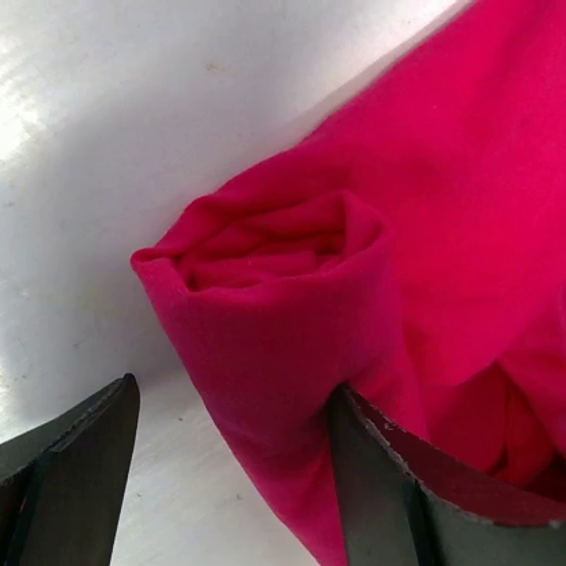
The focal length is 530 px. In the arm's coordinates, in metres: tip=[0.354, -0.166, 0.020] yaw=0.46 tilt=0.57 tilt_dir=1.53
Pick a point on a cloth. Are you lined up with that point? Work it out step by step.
Cloth: pixel (467, 251)
Going straight down, the gripper lands at: (231, 393)
Offset right in the image ≈ 0.071 m
Offset up in the image ≈ 0.036 m
Image right, in the arm's axes = (cos(yaw), sin(yaw)) = (cos(0.46), sin(0.46)) = (0.896, 0.444)
Image up, in the arm's axes = (-sin(yaw), cos(yaw)) = (-0.444, 0.896)
Move = offset right × image right + offset up × image up = 0.071 × (0.896, 0.444) + 0.036 × (-0.444, 0.896) = (0.048, 0.064) m
Goal = tip + move = (0.354, -0.166) + (0.048, 0.064) = (0.402, -0.102) m
Length of the move = √(0.048² + 0.064²) = 0.080 m
Lined up (within 0.02 m)? 0.080 ≥ 0.02, so no
